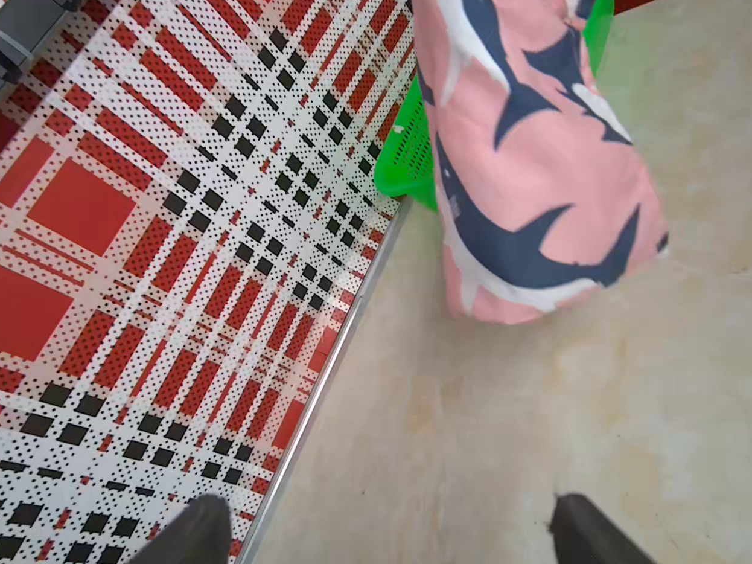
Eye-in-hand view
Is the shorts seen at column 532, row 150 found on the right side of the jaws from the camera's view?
yes
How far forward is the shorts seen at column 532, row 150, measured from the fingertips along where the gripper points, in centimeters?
17.9
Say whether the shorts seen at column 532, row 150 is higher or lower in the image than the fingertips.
higher
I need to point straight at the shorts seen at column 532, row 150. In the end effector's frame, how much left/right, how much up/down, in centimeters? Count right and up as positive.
8.6, 4.9
